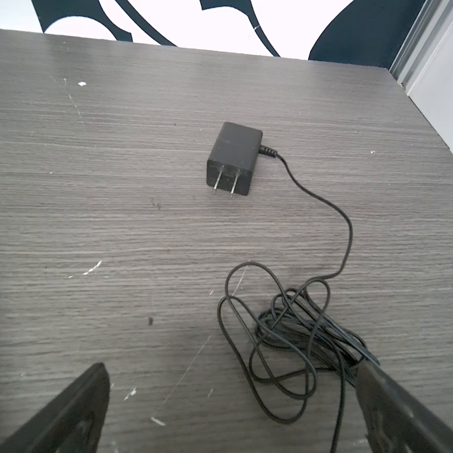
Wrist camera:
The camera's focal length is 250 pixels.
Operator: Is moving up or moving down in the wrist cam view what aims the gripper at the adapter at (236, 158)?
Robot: up
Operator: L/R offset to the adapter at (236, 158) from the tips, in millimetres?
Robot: 2 right
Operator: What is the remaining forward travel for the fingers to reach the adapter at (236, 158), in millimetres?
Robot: 132
